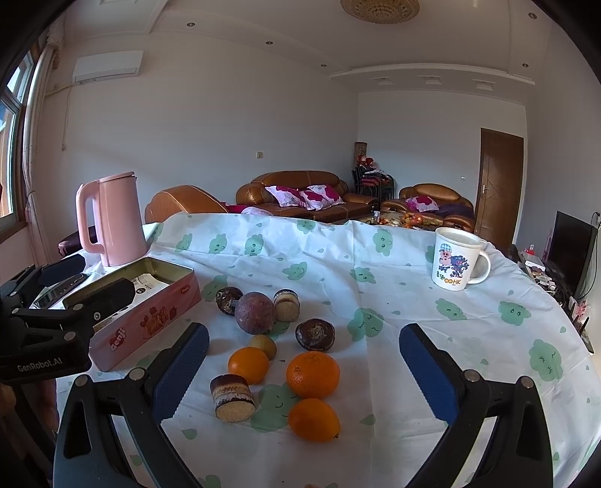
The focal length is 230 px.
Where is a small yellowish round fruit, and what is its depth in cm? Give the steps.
Pixel: (263, 345)
Endpoints: (252, 336), (276, 353)
Apparent span = sqrt((276 - 252)^2 + (353 - 336)^2) = 29 px
True span: about 3.0 cm
Depth = focal length * true span / apparent span = 230 * 3.0 / 29 = 23.8 cm
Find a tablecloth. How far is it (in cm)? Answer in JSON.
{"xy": [412, 300], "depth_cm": 33.1}
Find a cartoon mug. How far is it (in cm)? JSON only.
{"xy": [459, 258], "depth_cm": 32.9}
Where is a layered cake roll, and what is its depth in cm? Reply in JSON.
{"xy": [232, 397], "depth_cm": 14.7}
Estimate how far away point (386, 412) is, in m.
0.160
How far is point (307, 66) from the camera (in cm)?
291.6
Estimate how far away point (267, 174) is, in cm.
297.6
